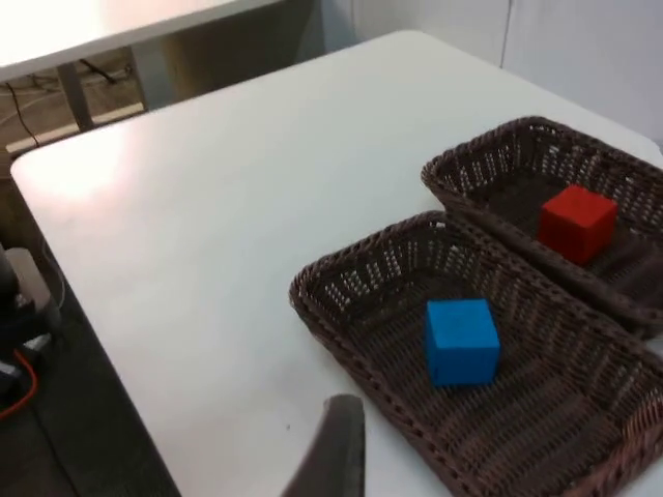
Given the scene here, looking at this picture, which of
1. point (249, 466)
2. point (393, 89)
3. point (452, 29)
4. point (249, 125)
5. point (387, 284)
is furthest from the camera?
point (452, 29)

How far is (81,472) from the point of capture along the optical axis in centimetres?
132.2

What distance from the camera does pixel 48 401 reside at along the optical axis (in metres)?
1.458

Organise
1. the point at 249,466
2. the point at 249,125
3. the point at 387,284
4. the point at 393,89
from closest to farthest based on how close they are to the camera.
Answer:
the point at 249,466
the point at 387,284
the point at 249,125
the point at 393,89

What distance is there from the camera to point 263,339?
0.584 m

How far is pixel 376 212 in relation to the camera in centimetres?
71.7

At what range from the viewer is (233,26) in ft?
4.592

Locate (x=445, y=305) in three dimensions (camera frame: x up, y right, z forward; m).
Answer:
(-0.033, 0.095, 0.516)

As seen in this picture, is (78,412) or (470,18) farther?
(78,412)

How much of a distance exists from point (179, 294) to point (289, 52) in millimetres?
1004

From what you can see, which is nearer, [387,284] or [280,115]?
[387,284]

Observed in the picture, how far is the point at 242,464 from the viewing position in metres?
0.490

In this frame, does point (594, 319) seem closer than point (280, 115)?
Yes

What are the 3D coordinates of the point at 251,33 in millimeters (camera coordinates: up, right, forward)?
(523, -176, 1426)

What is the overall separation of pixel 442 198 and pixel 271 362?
0.764 feet

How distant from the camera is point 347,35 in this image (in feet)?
4.186

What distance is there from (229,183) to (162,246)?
13.0 cm

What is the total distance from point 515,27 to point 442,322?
591 mm

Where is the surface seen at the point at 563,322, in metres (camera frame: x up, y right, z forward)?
(-0.046, 0.190, 0.518)

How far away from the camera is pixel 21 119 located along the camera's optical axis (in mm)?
2295

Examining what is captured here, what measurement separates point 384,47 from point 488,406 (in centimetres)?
71.9

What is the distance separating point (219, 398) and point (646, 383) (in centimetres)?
33.6

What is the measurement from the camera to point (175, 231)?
0.707 meters
